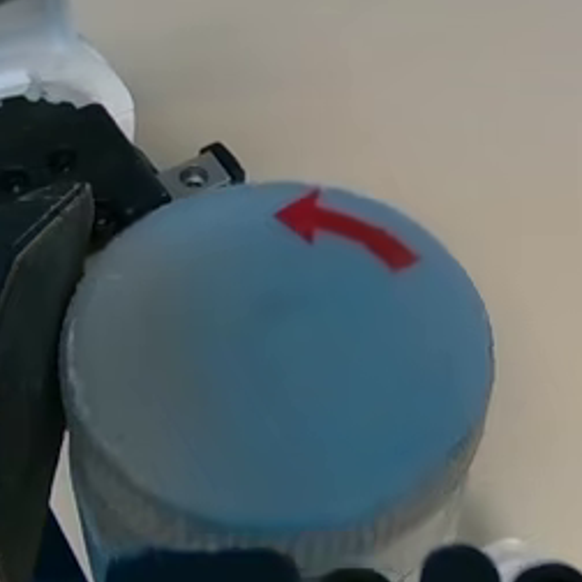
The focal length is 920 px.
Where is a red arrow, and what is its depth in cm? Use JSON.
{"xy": [303, 218], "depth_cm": 12.6}
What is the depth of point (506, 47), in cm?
50.1
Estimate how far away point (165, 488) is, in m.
0.098
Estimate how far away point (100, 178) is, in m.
0.179
